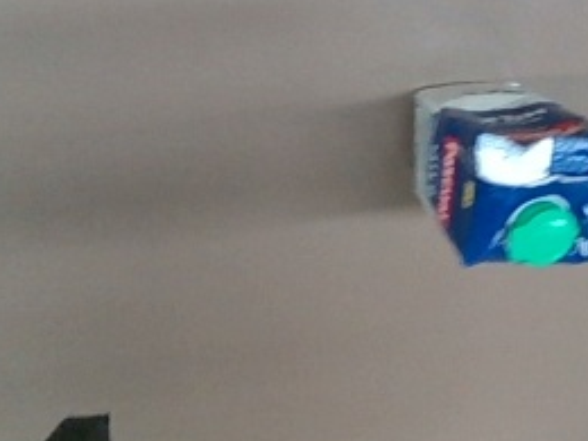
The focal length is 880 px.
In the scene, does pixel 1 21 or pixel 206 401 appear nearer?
pixel 1 21

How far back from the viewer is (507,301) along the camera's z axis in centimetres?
62.8

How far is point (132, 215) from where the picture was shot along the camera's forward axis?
62.6cm

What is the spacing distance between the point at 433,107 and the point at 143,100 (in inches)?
7.75

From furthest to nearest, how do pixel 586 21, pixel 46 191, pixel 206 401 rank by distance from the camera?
pixel 206 401 → pixel 46 191 → pixel 586 21

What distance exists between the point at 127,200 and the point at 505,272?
267 mm

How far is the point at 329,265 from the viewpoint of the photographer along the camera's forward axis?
0.629m

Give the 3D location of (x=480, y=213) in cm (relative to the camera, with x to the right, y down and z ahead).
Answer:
(8.3, -0.3, 38.7)

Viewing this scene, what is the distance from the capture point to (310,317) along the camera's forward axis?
64.3 cm

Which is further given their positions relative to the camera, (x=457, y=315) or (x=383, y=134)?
(x=457, y=315)

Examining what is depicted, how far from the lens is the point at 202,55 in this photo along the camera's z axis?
58.5 cm

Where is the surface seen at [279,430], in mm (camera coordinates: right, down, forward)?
(-8, 153, 675)

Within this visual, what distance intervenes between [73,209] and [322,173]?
0.560 ft

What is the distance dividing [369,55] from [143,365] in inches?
10.85

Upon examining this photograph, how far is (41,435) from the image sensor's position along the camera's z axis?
0.688 metres

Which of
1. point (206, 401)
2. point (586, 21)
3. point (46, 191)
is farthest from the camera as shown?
point (206, 401)

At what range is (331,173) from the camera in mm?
605

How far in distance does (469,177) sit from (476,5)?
0.204 meters

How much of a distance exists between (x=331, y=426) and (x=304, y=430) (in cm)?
2.0

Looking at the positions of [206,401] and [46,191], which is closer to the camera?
[46,191]

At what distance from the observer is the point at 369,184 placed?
1.989 ft

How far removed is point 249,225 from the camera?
62.2cm

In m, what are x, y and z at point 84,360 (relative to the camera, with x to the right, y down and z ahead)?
(-0.145, 0.097, 0.666)
